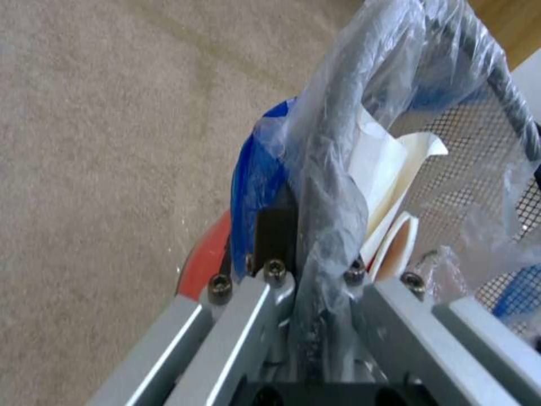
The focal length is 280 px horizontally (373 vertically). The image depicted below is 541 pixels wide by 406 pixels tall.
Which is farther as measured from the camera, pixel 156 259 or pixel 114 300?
pixel 156 259

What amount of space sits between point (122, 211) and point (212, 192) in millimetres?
159

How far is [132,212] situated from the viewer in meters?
0.452

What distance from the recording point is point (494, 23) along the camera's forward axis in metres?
1.127

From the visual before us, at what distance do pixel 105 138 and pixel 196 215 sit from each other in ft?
0.599

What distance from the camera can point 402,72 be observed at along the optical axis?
12.7 centimetres

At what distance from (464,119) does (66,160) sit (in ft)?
1.678

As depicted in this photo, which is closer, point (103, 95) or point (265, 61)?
point (103, 95)

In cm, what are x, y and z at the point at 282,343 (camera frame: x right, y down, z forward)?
(0.4, 3.7, 9.5)

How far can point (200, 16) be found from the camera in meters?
0.689

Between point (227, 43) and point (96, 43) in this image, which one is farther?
point (227, 43)

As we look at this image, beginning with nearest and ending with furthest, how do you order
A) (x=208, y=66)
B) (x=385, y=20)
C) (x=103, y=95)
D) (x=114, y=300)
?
(x=385, y=20) → (x=114, y=300) → (x=103, y=95) → (x=208, y=66)

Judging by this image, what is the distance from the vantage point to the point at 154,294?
16.82 inches

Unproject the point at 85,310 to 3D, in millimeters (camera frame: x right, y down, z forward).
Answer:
(-254, 115, 375)

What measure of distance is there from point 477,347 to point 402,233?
0.442ft

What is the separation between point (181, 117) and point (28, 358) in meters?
0.374

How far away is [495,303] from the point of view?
20.4cm

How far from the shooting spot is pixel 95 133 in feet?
1.535

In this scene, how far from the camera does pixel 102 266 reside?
1.325 ft

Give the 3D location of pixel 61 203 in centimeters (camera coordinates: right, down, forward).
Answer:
(-30.9, 0.5, 40.6)

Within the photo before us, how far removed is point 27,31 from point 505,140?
0.667 metres

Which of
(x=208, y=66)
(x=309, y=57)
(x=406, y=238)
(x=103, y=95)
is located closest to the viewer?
(x=406, y=238)

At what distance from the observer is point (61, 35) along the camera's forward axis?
19.67 inches
